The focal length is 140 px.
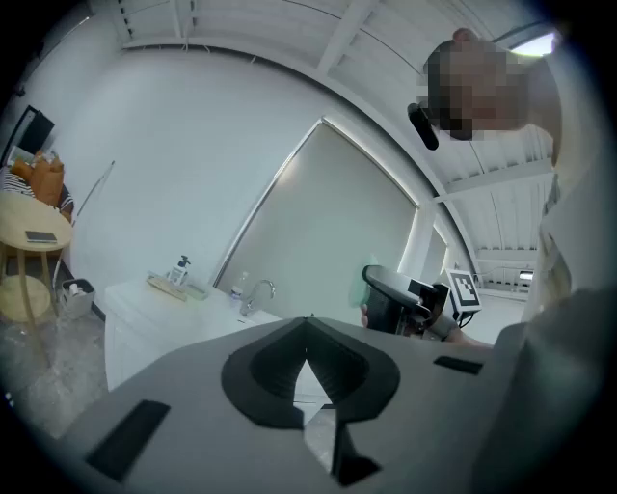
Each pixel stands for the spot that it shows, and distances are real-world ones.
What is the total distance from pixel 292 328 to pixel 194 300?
78.7 centimetres

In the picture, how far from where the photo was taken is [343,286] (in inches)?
48.93

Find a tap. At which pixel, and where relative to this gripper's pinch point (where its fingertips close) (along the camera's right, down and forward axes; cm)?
(254,293), offset (-31.9, 22.5, 68.7)

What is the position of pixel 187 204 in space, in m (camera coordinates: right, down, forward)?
(-0.727, -0.255, 0.718)

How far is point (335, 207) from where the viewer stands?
4.022 feet

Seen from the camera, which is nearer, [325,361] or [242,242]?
[325,361]

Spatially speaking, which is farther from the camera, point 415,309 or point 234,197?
point 234,197

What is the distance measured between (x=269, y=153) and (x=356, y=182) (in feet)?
2.765

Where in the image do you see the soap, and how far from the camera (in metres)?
(361, 290), 0.186 metres

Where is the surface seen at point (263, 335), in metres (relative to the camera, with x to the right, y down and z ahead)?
(-0.026, 0.053, 0.077)

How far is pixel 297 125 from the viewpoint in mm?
947

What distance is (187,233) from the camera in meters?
0.720

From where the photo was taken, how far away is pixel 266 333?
7.9 cm

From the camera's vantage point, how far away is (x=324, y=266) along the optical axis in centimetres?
118.8

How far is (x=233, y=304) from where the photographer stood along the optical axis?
0.799 m

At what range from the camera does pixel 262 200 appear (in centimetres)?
104.5

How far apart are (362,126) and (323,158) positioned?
56.9 cm

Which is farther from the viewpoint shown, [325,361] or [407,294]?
[407,294]

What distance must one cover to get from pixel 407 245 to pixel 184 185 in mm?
2136
